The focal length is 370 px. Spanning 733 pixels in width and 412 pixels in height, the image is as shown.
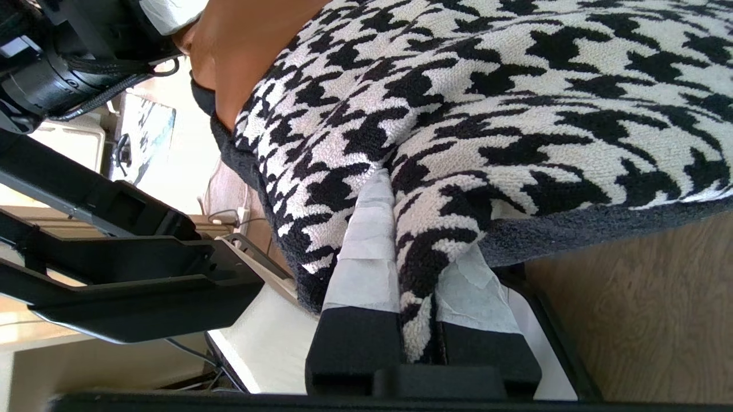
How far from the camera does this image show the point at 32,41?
29.7 cm

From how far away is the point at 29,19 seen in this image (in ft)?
0.958
